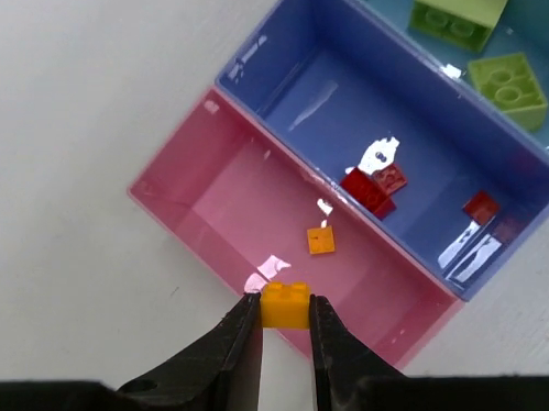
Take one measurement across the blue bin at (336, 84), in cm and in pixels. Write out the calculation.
Actual size ≈ 16.4 cm
Opposite edges: (263, 22), (522, 240)
Size in pixels = √((522 - 263)² + (240 - 22)²) = 339 px
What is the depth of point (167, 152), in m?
0.229
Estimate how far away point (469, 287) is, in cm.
19.8
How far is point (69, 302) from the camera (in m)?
0.315
